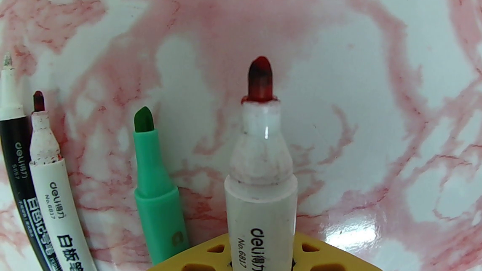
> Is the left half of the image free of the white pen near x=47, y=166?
no
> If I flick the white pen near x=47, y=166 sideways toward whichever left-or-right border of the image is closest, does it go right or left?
left
